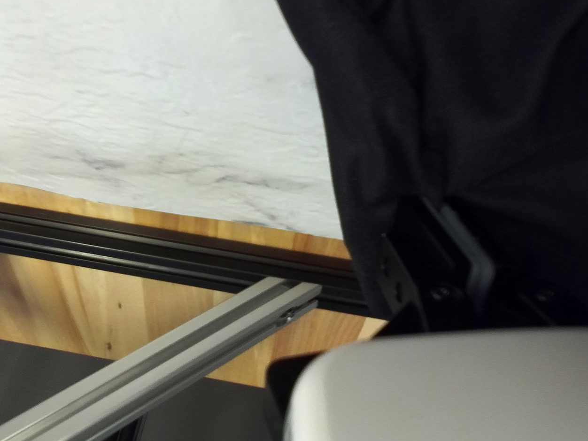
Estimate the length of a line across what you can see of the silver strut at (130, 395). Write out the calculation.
Actual span ≈ 2.5 cm
Edge pixels: (112, 363), (141, 414)
Apparent span = √((141 - 112)² + (414 - 363)²) = 59 px
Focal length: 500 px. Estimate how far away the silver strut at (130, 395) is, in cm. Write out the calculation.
Depth = focal length · actual span / apparent span = 500 · 2.5 / 59 = 21.2 cm
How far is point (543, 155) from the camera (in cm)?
15.6
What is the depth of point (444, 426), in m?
0.066
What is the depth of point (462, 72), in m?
0.154
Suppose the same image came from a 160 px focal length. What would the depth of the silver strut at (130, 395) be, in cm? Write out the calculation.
Depth = focal length · actual span / apparent span = 160 · 2.5 / 59 = 6.8 cm
